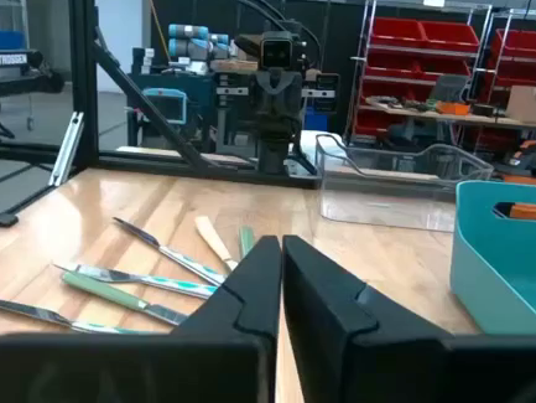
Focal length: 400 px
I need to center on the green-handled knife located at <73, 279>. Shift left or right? left
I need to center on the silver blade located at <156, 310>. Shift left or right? left
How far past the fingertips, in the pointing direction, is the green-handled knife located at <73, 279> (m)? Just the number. 0.241
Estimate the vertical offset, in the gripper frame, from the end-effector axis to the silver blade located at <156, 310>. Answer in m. 0.183 down
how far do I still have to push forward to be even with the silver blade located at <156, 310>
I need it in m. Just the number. 0.205
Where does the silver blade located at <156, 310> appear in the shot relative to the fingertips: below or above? below
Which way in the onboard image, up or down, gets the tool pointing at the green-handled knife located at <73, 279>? down
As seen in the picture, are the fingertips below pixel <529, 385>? no
